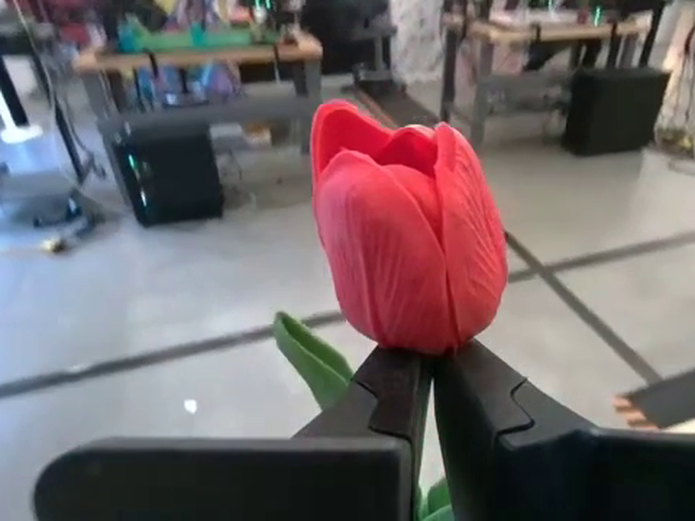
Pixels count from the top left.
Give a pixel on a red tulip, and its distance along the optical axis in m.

(407,232), 0.08m

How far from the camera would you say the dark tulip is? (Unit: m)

not found

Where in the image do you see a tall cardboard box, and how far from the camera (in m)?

no tall cardboard box in view

